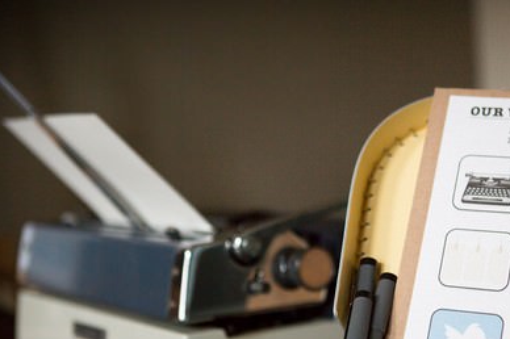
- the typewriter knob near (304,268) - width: 0.034 meters.
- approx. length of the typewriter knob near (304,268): 0.054 meters.
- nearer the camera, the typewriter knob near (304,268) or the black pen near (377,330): The black pen.
